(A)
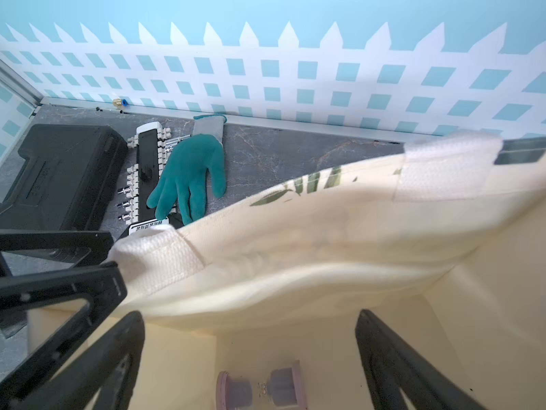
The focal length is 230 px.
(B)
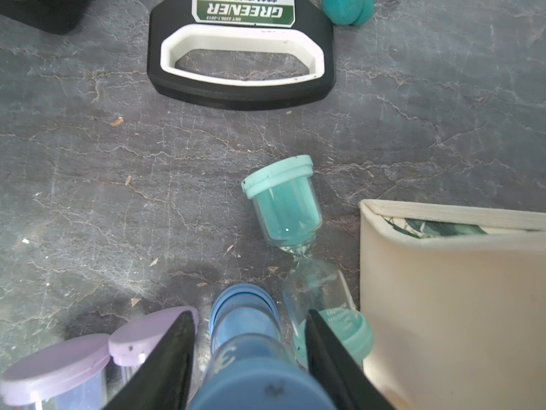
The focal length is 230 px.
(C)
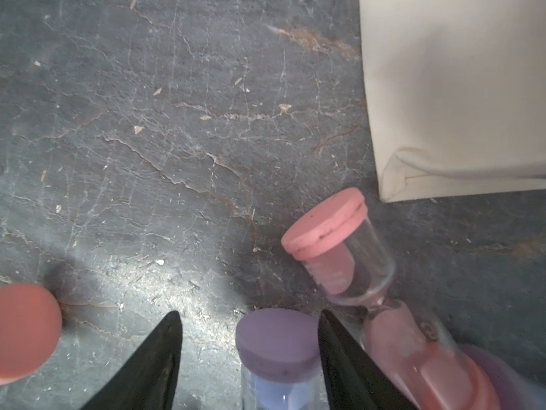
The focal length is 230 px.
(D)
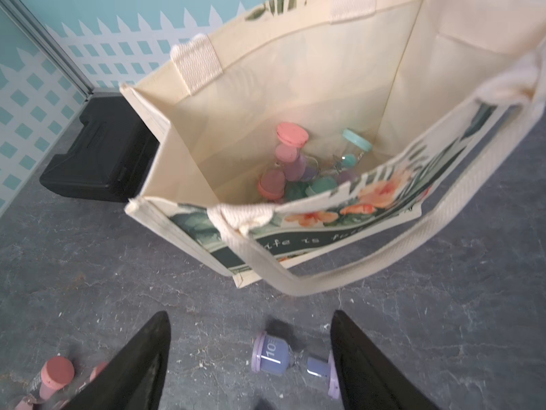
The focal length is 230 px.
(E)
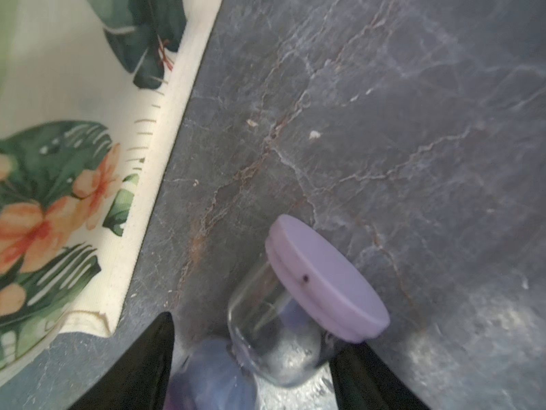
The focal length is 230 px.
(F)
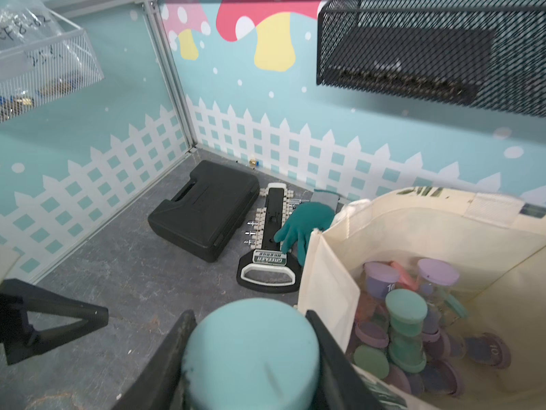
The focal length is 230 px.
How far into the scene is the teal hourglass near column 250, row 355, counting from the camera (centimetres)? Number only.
7.3
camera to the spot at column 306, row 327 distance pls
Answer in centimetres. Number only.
8.2
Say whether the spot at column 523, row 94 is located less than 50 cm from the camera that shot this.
yes
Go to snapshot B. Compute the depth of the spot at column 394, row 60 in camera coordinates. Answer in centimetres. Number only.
19.2
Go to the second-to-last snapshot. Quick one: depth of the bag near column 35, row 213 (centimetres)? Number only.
7.2
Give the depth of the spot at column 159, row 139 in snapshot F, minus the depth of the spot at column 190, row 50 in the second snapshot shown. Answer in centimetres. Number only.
59.0
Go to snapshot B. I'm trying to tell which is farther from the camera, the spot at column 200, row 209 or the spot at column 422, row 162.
spot at column 422, row 162
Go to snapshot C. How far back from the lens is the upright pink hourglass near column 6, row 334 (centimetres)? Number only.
10.0
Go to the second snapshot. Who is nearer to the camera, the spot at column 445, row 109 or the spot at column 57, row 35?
spot at column 57, row 35
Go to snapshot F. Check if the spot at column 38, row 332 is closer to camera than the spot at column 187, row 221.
yes
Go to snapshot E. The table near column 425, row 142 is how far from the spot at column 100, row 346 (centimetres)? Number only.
20.6
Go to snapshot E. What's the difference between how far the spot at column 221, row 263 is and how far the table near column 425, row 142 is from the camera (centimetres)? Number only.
2.4
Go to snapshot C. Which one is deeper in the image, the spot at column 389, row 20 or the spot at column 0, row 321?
spot at column 389, row 20
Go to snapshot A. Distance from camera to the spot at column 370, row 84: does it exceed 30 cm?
yes
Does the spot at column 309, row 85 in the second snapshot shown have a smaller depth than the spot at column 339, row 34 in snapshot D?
yes
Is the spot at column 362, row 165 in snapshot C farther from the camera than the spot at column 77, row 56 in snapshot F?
no
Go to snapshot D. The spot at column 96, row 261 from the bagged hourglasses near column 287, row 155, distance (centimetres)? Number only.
38.7
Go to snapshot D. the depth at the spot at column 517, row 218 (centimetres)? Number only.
35.0
